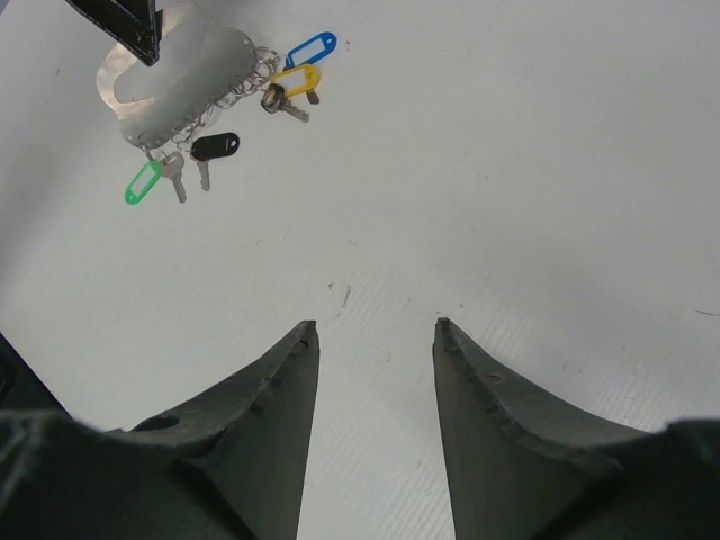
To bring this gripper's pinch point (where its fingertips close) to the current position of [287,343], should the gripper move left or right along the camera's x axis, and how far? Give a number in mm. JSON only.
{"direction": "left", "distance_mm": 22}

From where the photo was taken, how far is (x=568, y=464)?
4.3 centimetres

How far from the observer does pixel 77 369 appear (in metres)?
0.456

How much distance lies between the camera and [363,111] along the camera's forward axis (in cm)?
39.5

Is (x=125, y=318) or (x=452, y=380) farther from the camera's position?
(x=125, y=318)

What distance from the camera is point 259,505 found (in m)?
0.076

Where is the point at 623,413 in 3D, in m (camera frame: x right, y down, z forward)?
(0.159, 0.086, 0.283)

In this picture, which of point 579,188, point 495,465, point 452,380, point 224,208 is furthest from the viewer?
point 224,208

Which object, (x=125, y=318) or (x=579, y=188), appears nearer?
(x=579, y=188)

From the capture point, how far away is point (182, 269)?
432 millimetres

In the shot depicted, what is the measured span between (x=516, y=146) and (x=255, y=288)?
0.229 metres

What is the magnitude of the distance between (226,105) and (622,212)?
34.7 cm

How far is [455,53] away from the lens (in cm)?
37.4

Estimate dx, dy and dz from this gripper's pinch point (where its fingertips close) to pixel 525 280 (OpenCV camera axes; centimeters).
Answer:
(10.6, -1.2, 17.1)

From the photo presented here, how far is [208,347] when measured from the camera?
0.405 m

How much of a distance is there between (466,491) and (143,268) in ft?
1.377

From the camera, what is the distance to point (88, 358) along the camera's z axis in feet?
1.488

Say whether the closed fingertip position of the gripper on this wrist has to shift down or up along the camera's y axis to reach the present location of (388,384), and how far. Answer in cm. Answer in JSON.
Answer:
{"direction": "down", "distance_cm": 6.1}

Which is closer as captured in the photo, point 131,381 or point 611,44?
point 611,44

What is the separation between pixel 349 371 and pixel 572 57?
0.276 meters

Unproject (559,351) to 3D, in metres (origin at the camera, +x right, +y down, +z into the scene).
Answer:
(0.127, 0.052, 0.303)

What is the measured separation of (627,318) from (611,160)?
10.5 cm

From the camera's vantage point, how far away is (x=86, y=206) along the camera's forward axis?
49.7 cm

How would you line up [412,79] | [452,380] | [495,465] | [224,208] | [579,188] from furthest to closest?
[224,208]
[412,79]
[579,188]
[452,380]
[495,465]

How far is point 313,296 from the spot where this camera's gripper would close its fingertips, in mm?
232

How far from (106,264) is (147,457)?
0.481m

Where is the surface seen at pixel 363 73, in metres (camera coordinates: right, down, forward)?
(0.004, -0.163, 0.403)
